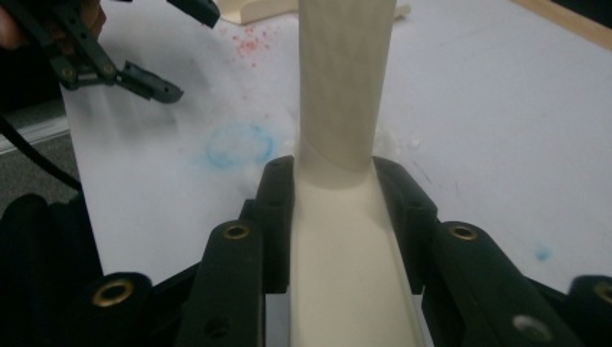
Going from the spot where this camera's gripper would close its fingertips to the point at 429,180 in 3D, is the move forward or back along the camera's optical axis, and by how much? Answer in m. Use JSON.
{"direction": "forward", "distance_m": 0.108}

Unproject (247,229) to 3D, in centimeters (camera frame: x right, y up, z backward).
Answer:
(-1.4, -1.3, -7.3)

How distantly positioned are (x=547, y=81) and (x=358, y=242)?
318 mm

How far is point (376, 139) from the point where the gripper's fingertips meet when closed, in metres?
0.140

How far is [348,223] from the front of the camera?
86 mm

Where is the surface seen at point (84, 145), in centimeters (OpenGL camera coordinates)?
(-16.2, 2.0, -22.9)

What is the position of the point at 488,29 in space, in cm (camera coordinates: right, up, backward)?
(20.3, 15.9, -34.5)

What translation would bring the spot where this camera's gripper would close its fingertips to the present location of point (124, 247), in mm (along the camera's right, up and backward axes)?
(-115, -37, -72)

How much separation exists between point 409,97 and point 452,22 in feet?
0.501

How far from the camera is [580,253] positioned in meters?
0.192

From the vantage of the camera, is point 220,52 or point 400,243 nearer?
point 400,243

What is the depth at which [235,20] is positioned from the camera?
33.1 cm

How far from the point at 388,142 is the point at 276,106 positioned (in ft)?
0.313

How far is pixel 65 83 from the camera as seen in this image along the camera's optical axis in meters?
0.192

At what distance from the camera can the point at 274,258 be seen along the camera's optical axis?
0.258 feet

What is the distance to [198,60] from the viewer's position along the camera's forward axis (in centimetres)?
29.3

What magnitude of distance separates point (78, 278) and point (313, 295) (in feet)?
0.720

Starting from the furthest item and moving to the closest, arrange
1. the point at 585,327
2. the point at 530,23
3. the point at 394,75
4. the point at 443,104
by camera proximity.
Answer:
the point at 530,23 > the point at 394,75 > the point at 443,104 > the point at 585,327

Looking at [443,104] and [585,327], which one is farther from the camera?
[443,104]

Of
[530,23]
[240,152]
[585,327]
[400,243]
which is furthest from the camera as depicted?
[530,23]

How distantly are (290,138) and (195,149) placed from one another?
0.071m

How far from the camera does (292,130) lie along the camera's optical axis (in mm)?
244

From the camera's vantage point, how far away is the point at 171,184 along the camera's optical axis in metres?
0.211

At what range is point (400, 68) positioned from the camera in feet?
0.972

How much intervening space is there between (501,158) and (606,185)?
0.072m

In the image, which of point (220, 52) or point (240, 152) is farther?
point (220, 52)

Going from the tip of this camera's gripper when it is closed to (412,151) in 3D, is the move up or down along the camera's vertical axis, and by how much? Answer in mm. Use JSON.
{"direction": "up", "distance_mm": 23}
